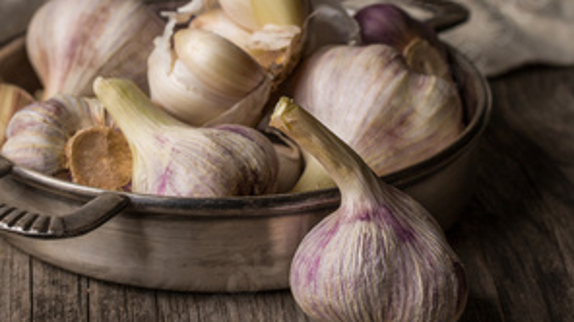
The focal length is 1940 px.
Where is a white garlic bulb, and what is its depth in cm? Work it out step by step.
Pixel: (187, 150)
Endpoints: (94, 90), (274, 189)
Size in the image = sqrt((274 - 94)^2 + (189 - 90)^2) = 205 px
Actual size ≈ 5.9 cm
Distance from the camera = focal length * actual size / size in the image = 1940 * 5.9 / 205 = 55.8 cm
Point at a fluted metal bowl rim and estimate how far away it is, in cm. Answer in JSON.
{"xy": [210, 204], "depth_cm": 54.2}
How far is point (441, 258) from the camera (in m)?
0.54
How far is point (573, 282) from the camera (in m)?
0.59
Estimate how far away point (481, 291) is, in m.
0.58
